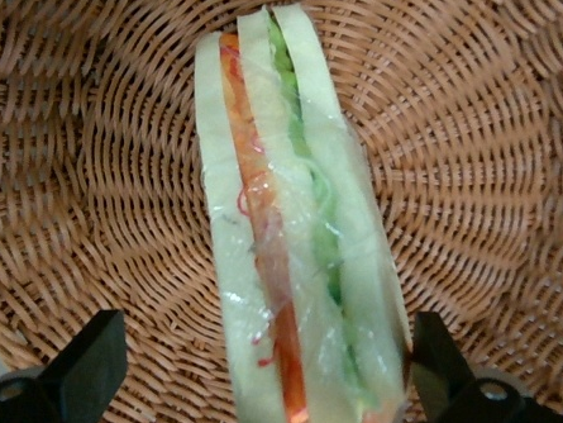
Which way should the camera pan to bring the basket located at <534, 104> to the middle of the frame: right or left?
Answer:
Right.
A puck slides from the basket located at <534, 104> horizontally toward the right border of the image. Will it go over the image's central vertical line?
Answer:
No.
